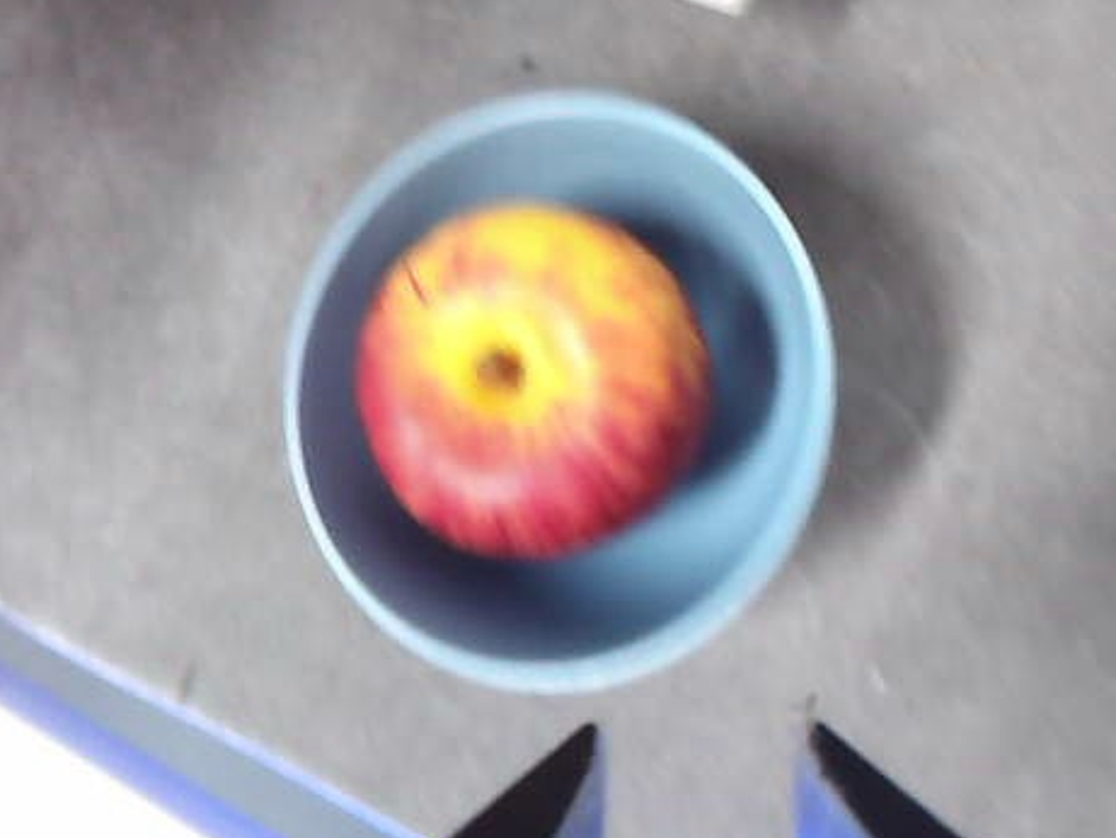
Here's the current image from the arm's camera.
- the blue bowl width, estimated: 12.0 centimetres
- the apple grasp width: 7.3 centimetres
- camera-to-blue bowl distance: 25.0 centimetres
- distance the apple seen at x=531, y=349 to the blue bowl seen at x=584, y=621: 6.5 centimetres
